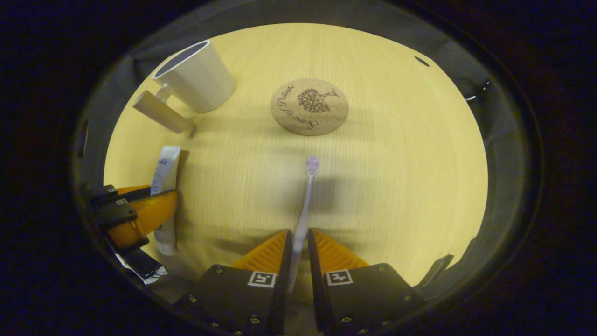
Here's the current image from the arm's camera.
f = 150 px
(1) Relative to the camera, is the cup near 198,77 nearer than the coaster near 309,106?
a. No
b. Yes
Solution: b
(2) Which is closest to the camera between the toothbrush near 305,205 and the surface at 303,75?
a. the toothbrush near 305,205
b. the surface at 303,75
Solution: a
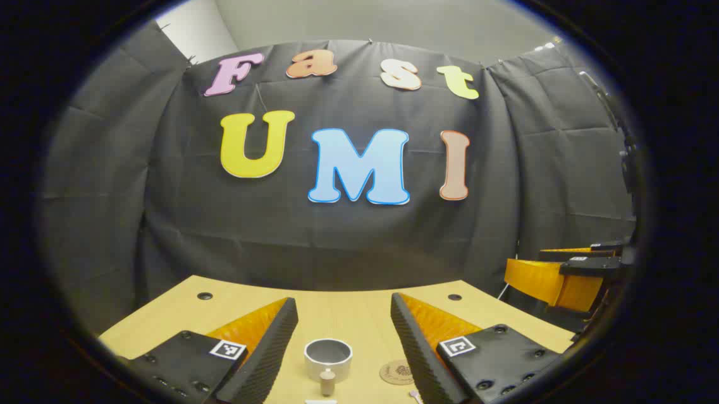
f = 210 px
(3) Relative to the camera, is the pale wooden table near 343,309 nearer than the surface at 382,124?
a. No
b. Yes
Solution: b
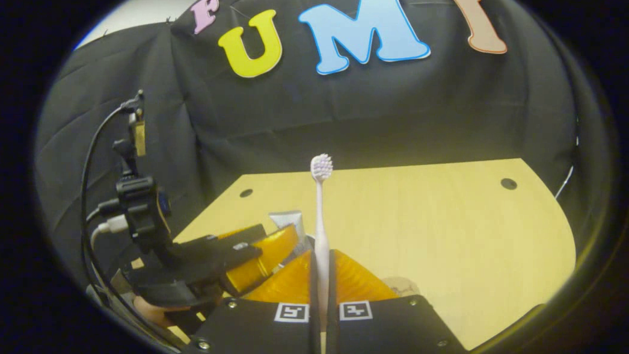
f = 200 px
(4) Relative to the camera, is the surface at 470,93 nearer than the round beige coaster near 402,285?
a. No
b. Yes
Solution: a
